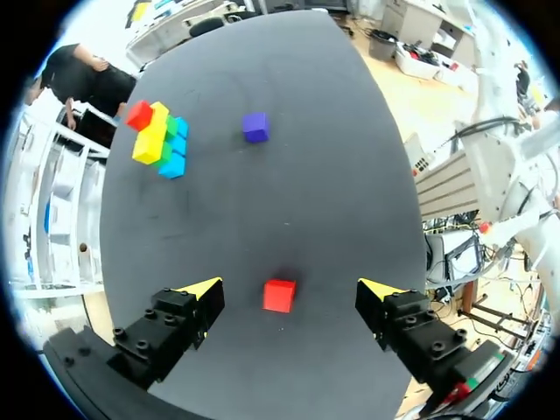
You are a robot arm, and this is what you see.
the point at (304, 58) or the purple cube located at (255, 127) nearer to camera
Reply in plain English.
Between the point at (304, 58) and the purple cube located at (255, 127), the one closer to the camera is the purple cube located at (255, 127).
In three-dimensional space, how far apart are the purple cube located at (255, 127) and the point at (361, 346)? (Unit: centimeters) Reply in plain English.
The direct distance between the purple cube located at (255, 127) and the point at (361, 346) works out to 32.7 cm.
depth from camera for the loose red cube located at (278, 297)
(Unit: centimeters) Reply in plain English.
From where the picture was taken, the loose red cube located at (278, 297) is about 18.6 cm away.
From the camera, how far is the point at (377, 124)? (Unit: centimeters) Reply in plain English.
The image puts the point at (377, 124) at a depth of 23.0 cm.
